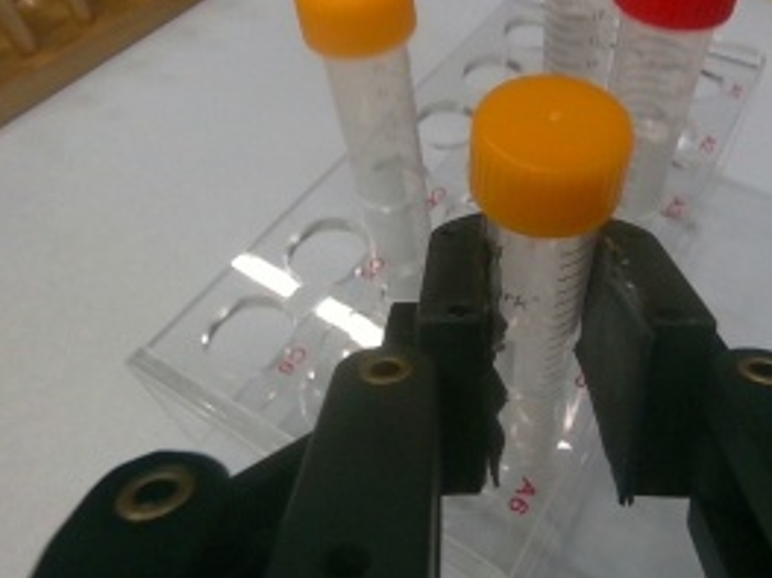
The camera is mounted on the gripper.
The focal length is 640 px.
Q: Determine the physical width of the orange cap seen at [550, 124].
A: It measures about 16 mm.
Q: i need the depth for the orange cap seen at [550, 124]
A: I'd say 66 mm.
